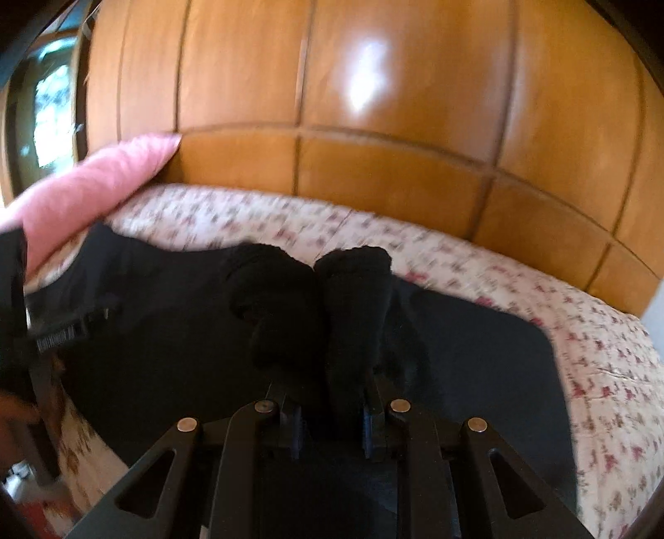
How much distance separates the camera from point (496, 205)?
407 mm

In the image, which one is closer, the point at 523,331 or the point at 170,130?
the point at 523,331

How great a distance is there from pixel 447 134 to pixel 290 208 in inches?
12.82

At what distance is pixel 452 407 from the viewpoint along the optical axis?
17.0 cm

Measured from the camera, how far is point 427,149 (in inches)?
15.77

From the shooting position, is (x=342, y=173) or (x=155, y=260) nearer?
(x=155, y=260)

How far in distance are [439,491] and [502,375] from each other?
210 millimetres

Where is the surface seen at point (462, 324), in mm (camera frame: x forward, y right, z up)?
(235, 136, -38)

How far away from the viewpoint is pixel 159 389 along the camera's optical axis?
15.7cm

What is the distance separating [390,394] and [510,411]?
0.18 meters

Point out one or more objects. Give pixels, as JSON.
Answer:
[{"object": "bunched cuffs", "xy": [316, 299]}]

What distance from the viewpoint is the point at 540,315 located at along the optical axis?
28.2 cm

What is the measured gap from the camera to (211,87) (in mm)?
427

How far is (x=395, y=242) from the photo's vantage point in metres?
0.38

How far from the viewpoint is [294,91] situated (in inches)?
15.89

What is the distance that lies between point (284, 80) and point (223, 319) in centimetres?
48.8

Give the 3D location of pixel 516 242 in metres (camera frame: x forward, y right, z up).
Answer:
(0.427, 0.394, 0.094)

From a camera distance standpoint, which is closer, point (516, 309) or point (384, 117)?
point (516, 309)
